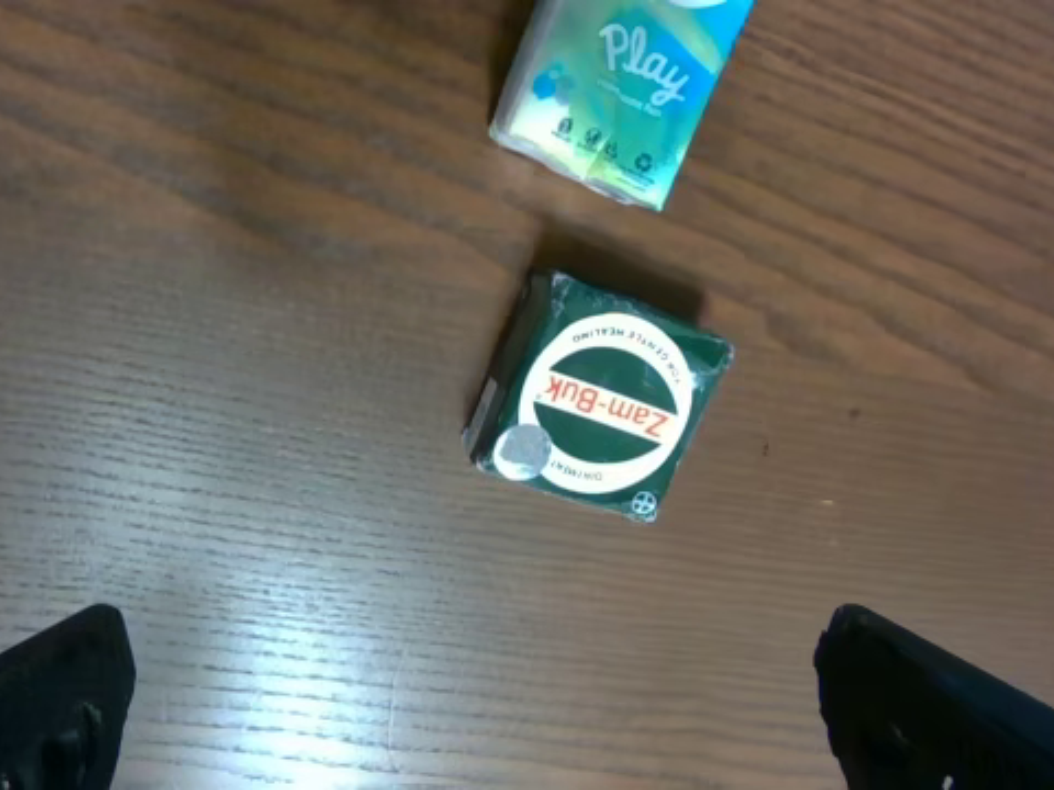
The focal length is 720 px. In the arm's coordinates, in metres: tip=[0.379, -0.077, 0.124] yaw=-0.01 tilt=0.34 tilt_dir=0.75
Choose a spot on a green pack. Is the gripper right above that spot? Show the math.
Green pack: pixel (607, 371)
Spot straight below the gripper: (356, 412)
Gap right in the image: about 0.070 m
Gap up in the image: about 0.016 m
Image right, in the arm's axes = (cos(yaw), sin(yaw)) = (cos(-0.01), sin(-0.01)) = (1.000, -0.010)
Image up, in the arm's axes = (-sin(yaw), cos(yaw)) = (0.010, 1.000)
Move = gap right * image right + gap up * image up = 0.070 * (1.000, -0.010) + 0.016 * (0.010, 1.000) = (0.070, 0.015) m
Target = tip + move = (0.379, -0.077) + (0.070, 0.015) = (0.449, -0.062) m
Distance to move = sqrt(0.070^2 + 0.015^2) = 0.072 m
Lined up (within 0.02 m)? 0.072 >= 0.02, so no
